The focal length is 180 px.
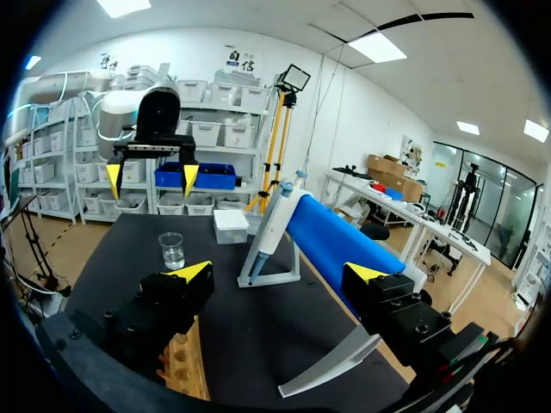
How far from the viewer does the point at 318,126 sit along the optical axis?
8.289 ft

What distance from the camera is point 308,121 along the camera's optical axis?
95.44 inches

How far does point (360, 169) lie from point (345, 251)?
10.830 feet

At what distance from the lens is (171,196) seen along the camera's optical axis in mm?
1902

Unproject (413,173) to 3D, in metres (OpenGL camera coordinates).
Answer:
(3.489, 0.720, -3.731)

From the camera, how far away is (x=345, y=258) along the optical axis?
0.581 feet

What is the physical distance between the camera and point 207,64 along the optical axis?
1666mm

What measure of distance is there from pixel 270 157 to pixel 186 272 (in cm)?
172.9

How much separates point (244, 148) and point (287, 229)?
1591mm

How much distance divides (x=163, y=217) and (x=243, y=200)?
1.745m

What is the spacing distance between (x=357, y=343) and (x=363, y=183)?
6.932 feet

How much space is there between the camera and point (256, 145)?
2.147 meters

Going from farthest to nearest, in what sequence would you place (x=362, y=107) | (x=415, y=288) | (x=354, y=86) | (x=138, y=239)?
(x=362, y=107)
(x=354, y=86)
(x=138, y=239)
(x=415, y=288)

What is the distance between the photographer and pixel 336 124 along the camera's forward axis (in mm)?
2602

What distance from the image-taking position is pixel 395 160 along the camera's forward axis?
315.5cm

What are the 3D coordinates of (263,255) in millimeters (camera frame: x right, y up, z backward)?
(-26, -91, -297)

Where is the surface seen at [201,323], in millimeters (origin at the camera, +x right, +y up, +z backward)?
(-157, -246, -280)

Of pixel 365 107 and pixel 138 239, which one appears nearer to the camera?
pixel 138 239

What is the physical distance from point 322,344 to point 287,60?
281.8cm

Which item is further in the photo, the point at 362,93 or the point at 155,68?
the point at 362,93

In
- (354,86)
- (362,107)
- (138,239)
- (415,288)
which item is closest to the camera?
(415,288)

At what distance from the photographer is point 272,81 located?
6.684 ft

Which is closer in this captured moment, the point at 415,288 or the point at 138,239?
the point at 415,288
